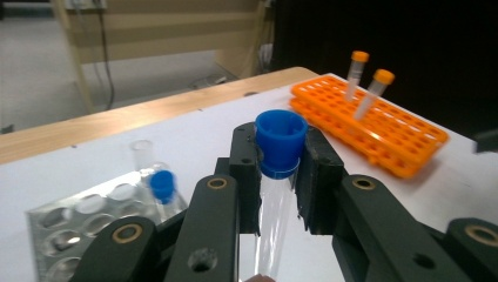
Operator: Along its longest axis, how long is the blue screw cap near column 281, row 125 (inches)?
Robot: Best guess, 1.1 inches.
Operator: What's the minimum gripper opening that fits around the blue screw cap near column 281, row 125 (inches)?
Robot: The blue screw cap near column 281, row 125: about 0.7 inches.
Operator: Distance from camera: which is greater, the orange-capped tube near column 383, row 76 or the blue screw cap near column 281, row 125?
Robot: It would be the orange-capped tube.
